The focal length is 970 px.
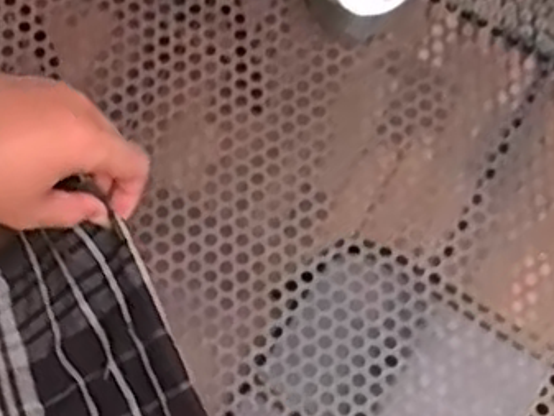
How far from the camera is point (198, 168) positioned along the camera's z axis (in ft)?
2.415

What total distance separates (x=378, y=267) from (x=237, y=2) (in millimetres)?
240

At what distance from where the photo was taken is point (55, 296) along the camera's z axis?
640 millimetres

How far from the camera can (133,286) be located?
1.884ft

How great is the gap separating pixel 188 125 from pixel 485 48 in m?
0.246

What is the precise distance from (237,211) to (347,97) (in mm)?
128

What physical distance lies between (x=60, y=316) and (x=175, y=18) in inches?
10.46

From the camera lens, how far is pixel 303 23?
0.781m

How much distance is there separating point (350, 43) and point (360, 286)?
0.196 m

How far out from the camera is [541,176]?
2.544 feet

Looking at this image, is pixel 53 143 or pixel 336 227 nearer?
pixel 53 143

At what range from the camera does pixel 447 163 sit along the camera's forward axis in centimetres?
76.9

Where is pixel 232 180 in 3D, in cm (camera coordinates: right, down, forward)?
(-3.4, -2.1, 74.0)

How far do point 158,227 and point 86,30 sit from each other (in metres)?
0.169

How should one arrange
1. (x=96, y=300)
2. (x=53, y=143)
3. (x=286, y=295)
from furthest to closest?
(x=286, y=295) > (x=96, y=300) > (x=53, y=143)

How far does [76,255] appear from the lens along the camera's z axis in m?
0.603

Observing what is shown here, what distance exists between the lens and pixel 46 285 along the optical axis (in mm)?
644

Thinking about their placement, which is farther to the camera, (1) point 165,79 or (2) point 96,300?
(1) point 165,79

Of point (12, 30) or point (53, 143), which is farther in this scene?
point (12, 30)

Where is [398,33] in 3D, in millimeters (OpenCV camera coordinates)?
(95, -137, 784)

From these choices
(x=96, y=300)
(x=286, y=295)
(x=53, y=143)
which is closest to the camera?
(x=53, y=143)

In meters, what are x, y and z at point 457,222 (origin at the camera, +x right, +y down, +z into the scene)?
(0.138, 0.012, 0.756)

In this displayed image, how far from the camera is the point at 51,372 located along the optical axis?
0.654m
